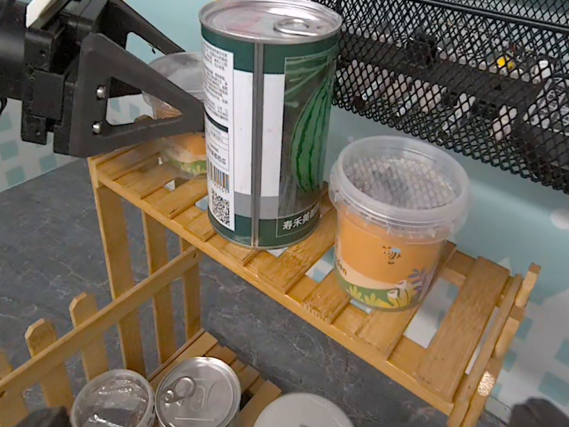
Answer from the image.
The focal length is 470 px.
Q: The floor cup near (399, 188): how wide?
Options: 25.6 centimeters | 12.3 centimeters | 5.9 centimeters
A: 5.9 centimeters
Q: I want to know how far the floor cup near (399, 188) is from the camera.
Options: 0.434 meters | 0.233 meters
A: 0.233 meters
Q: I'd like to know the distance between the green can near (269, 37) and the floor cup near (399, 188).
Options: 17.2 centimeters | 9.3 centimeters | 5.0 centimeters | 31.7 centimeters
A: 9.3 centimeters
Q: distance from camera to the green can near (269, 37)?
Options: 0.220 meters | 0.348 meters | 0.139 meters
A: 0.220 meters
